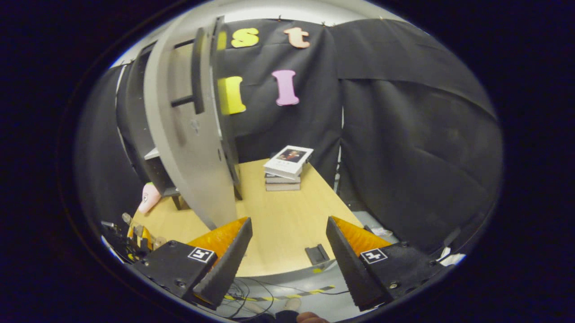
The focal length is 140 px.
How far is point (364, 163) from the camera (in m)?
0.929
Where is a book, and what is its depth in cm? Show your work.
Position in the image: (272, 178)
Opposite edges: (265, 178), (300, 178)
Size in pixels = 300 - 265 = 35 px
Physical size: about 15.5 cm
Depth = focal length * physical size / size in pixels = 140 * 15.5 / 35 = 62.0 cm
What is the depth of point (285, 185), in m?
0.630
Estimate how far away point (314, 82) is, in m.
0.818
